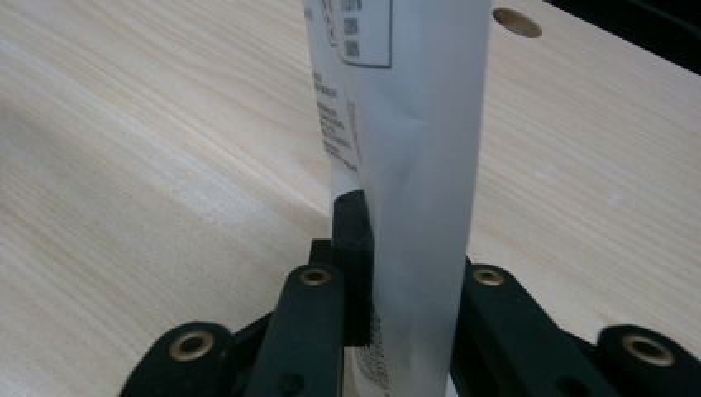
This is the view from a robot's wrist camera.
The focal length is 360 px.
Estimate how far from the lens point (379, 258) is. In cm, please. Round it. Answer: 7 centimetres.
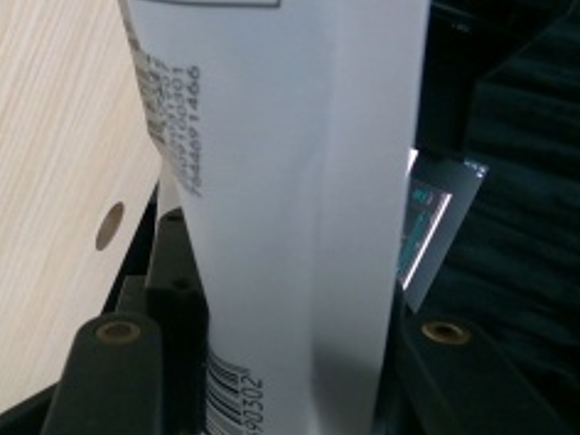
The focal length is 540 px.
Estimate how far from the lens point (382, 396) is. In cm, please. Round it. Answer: 8 centimetres.
